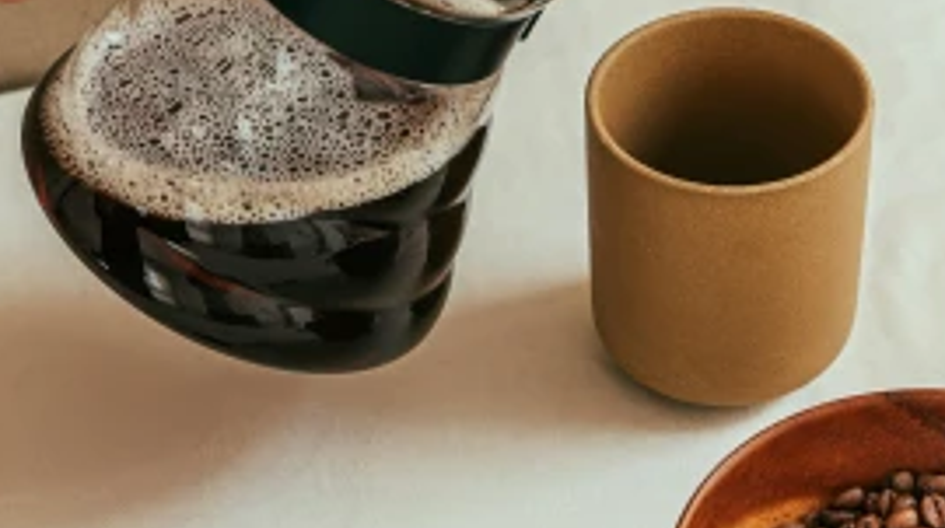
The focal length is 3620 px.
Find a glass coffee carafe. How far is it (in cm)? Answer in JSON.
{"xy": [295, 64], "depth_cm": 90.6}
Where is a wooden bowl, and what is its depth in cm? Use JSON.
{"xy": [869, 463], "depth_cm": 91.8}
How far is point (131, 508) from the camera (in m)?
0.96
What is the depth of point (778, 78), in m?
0.98
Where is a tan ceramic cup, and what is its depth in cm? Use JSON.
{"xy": [726, 204], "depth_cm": 92.0}
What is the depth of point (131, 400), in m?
0.99
